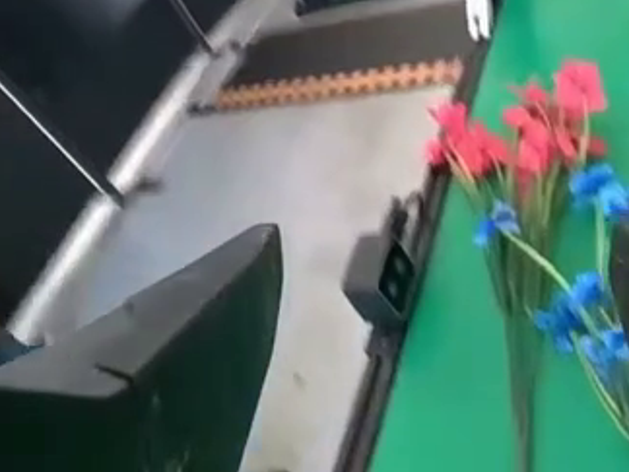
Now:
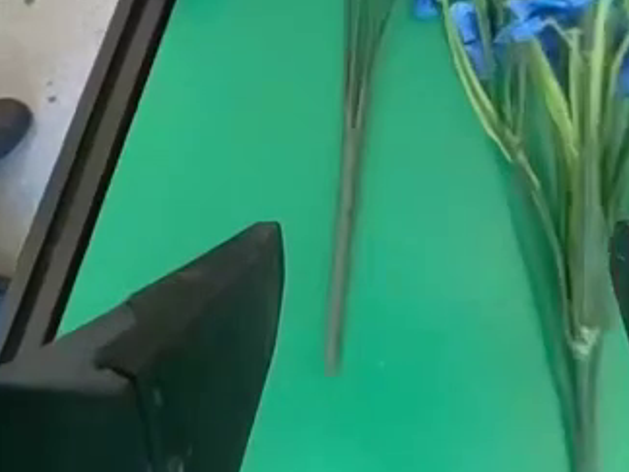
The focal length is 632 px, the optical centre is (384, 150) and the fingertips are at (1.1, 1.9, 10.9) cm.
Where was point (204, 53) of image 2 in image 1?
[421, 394]
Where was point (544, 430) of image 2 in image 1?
out of view
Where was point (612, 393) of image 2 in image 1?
out of view
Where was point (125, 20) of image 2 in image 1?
[369, 379]
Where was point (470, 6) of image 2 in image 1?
[591, 339]
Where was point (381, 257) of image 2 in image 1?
out of view
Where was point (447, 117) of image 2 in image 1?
[586, 420]
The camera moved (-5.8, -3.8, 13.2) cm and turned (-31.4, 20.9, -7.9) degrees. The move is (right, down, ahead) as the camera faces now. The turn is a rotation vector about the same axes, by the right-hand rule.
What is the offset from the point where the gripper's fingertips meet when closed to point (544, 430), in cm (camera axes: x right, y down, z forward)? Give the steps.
In image 1: out of view, so can't triangulate
Depth ≈ 21.6 cm
Right of the camera = (x - centre x) × depth / focal length = (544 - 384) × 21.6 / 632 = 5.5 cm
Down from the camera = (y - centre y) × depth / focal length = (430 - 150) × 21.6 / 632 = 9.6 cm
From the fingertips = (right, down, depth) - fingertips = (5.5, 9.6, 21.6) - (1.1, 1.9, 10.9) = (4.4, 7.7, 10.7) cm
Between the fingers? no
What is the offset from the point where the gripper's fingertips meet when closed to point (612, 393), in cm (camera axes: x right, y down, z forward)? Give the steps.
In image 1: out of view, so can't triangulate
Depth ≈ 21.9 cm
Right of the camera = (x - centre x) × depth / focal length = (612 - 384) × 21.9 / 632 = 7.9 cm
Down from the camera = (y - centre y) × depth / focal length = (393 - 150) × 21.9 / 632 = 8.4 cm
From the fingertips = (right, down, depth) - fingertips = (7.9, 8.4, 21.9) - (1.1, 1.9, 10.9) = (6.8, 6.5, 11.0) cm
Between the fingers? no
